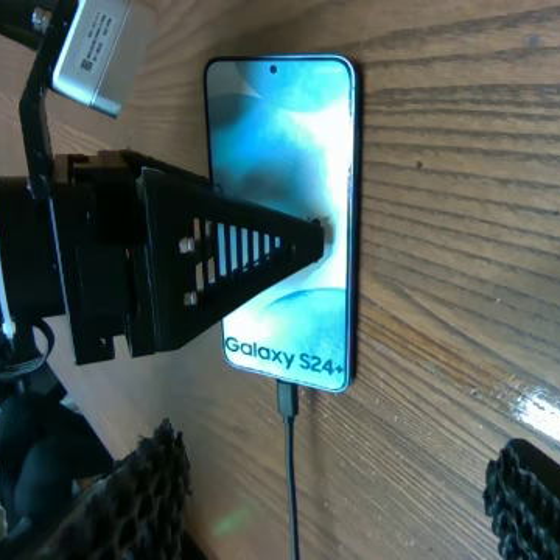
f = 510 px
**Question:** The phone, left or right of the fingertips, and how much (cm)? Answer in JSON. Use signs: + is right.
**Answer:** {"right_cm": -3}

**Question:** i need the depth for the phone
I need it in cm. Answer in JSON.
**Answer:** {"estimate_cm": 22}

